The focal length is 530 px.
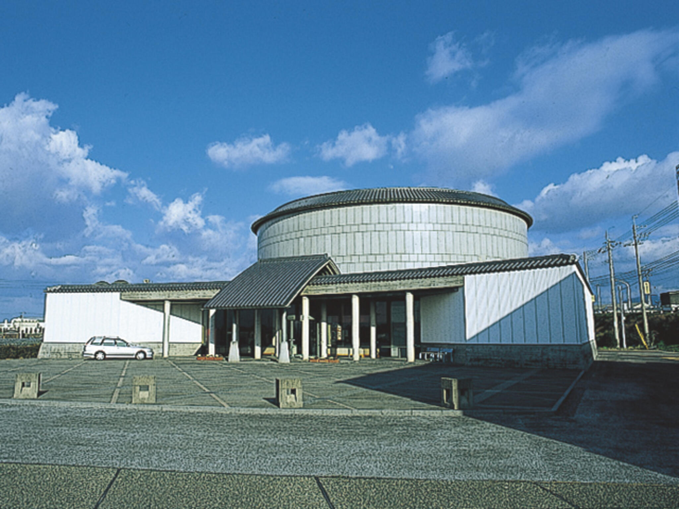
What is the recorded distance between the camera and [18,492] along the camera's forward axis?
20.6ft

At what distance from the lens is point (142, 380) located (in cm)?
1371

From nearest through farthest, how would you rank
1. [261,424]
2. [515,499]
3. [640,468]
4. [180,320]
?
[515,499], [640,468], [261,424], [180,320]

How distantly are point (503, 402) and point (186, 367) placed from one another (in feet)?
61.4

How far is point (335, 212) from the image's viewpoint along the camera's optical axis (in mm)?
43188

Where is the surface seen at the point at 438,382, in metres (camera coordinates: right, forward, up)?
(3.56, 19.09, -4.62)

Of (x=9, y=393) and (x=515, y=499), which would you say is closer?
(x=515, y=499)

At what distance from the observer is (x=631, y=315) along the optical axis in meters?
71.9

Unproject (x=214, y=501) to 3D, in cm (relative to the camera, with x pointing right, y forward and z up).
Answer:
(-142, 602, -281)

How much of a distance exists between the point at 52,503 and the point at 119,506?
2.56 ft

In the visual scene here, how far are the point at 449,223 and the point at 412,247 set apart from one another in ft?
12.1

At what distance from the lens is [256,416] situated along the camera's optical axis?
1211cm

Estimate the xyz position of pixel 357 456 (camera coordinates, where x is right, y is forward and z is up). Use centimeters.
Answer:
(28, 816, -312)

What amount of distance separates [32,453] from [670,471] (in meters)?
9.41

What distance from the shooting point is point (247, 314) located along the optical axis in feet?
124

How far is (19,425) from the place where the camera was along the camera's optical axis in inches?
418

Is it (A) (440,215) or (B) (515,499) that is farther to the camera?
(A) (440,215)

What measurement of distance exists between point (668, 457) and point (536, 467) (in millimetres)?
2395

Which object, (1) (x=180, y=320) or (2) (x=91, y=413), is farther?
(1) (x=180, y=320)

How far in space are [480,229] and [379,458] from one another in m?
37.3

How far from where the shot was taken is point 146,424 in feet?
35.5

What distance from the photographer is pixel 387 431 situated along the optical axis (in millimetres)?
10195

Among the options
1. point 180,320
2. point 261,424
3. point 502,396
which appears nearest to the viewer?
point 261,424
